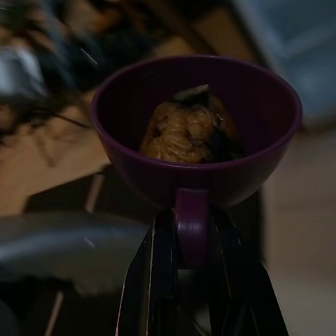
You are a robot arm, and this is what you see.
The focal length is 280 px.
Q1. The cup seen at (x=197, y=133) is how far from the spot at (x=150, y=89)? Answer in millimeters.
A1. 44 millimetres

Q2. Any idea how far the spot at (x=167, y=285) is from the spot at (x=136, y=185)? Answer in millimeters.
A2. 55 millimetres

Q3. Which is further off, the cup seen at (x=197, y=133) or the spot at (x=167, y=285)?
A3. the cup seen at (x=197, y=133)

Q4. The spot at (x=273, y=154) is how far from the camera? Answer in millimeters.
A4. 100 millimetres

Q5. does the spot at (x=150, y=89) sit closer to the lens than the spot at (x=97, y=120) does
A5. no

Q6. Which of these is closer to the viewer: the spot at (x=156, y=112) or the spot at (x=136, y=185)?
A6. the spot at (x=136, y=185)

Q7. Tell me the distance from the camera to the spot at (x=178, y=150). Answer in millimeters.
A7. 122 millimetres

